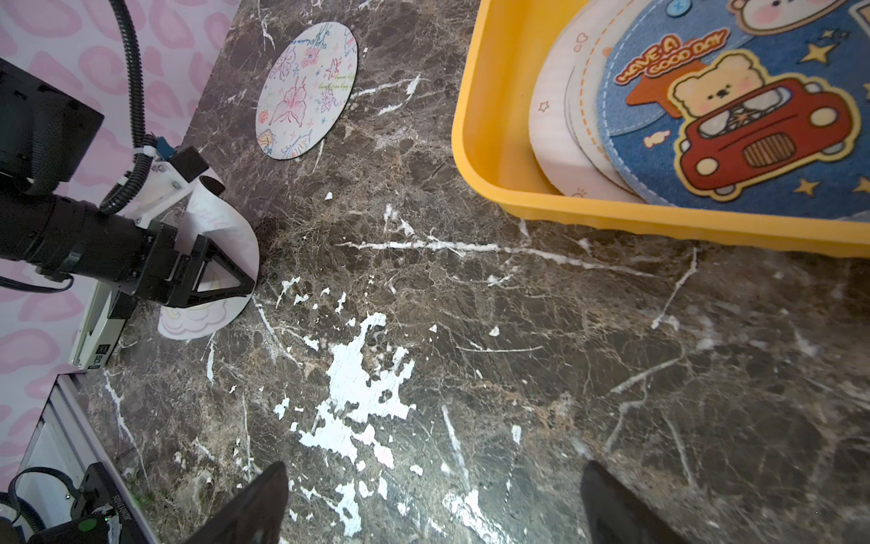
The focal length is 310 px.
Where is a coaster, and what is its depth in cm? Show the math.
Location: (309, 82)
Opposite edges: (266, 153), (346, 27)
Span in the image = √((346 − 266)² + (153 − 27)²) = 149 px
Real span ≈ 18.1 cm
Distance = focal length × real span ÷ span in the image = 310 × 18.1 ÷ 149 = 37.7 cm
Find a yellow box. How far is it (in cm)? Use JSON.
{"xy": [518, 27], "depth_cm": 25.1}
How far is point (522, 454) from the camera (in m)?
0.215
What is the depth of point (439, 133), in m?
0.297
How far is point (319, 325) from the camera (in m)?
0.311
